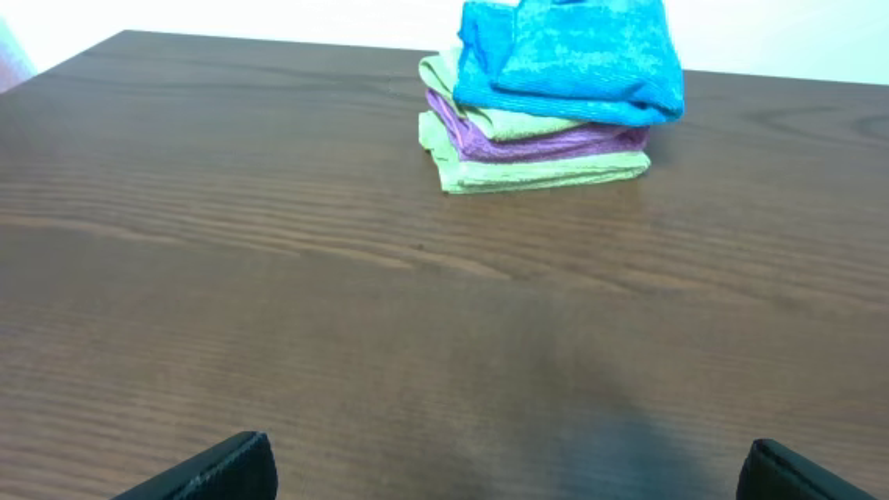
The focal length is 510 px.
Prompt: Does shifting the gripper rightward move it away from the purple cloth at (588, 139)?
A: Yes B: No
Response: B

Prompt: What 3D move in camera directions (left/right, up/down, forward/back) takes the bright blue cloth at (571, 60) to the position of the purple cloth at (588, 139)?
A: right 2cm / up 4cm / forward 4cm B: right 2cm / down 4cm / forward 4cm
Response: B

